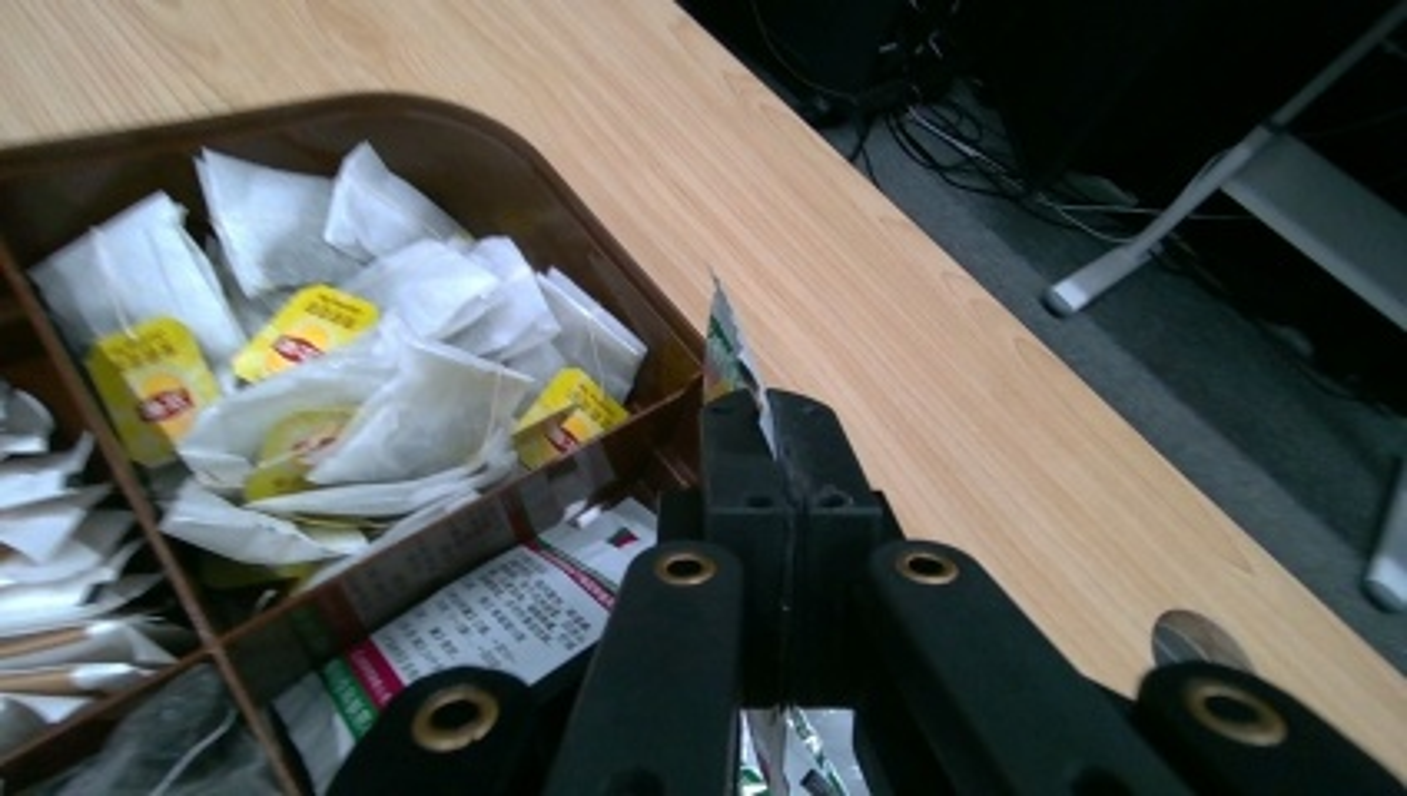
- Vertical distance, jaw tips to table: 12.0 cm.
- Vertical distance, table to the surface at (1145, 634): 0.0 cm.
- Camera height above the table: 20.8 cm.
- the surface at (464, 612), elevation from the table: 2.9 cm.
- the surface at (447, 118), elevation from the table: 5.9 cm.
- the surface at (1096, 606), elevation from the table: 0.0 cm.
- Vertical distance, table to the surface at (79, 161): 6.0 cm.
